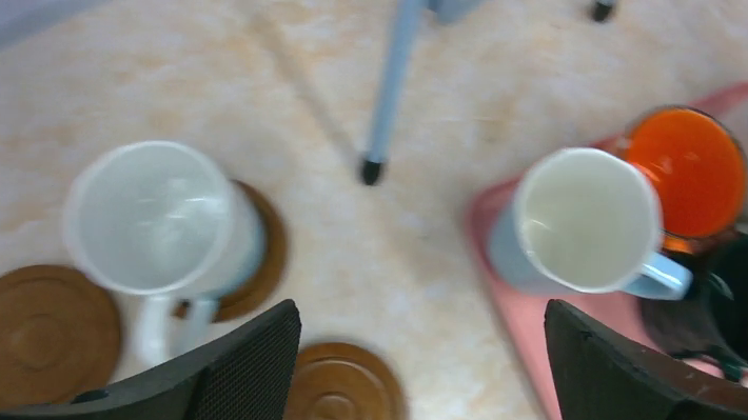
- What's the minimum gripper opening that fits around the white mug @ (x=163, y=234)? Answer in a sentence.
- Edge to edge, the white mug @ (x=163, y=234) spans 0.088 m.
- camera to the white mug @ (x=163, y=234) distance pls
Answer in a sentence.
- Looking through the camera, the white mug @ (x=163, y=234) is about 0.322 m away.
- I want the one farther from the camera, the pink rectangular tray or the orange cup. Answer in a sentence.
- When the pink rectangular tray and the orange cup are compared by camera distance, the farther is the pink rectangular tray.
